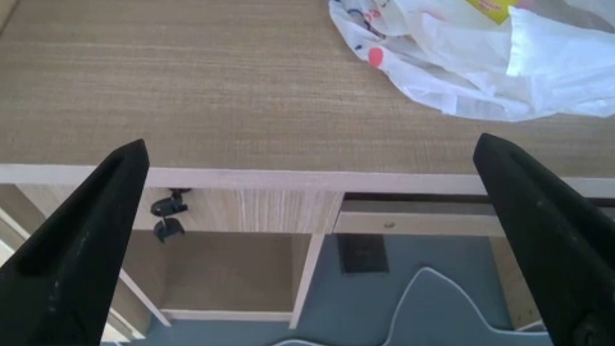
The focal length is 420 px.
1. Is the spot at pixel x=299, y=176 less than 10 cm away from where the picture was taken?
No.
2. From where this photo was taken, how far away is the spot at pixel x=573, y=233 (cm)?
About 9.1 cm.
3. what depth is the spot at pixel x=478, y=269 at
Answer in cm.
About 101.4 cm.
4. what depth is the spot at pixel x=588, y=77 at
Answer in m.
About 0.254 m.
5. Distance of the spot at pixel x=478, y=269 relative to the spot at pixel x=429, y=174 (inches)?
About 32.0 in.
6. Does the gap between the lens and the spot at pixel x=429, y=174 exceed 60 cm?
No.
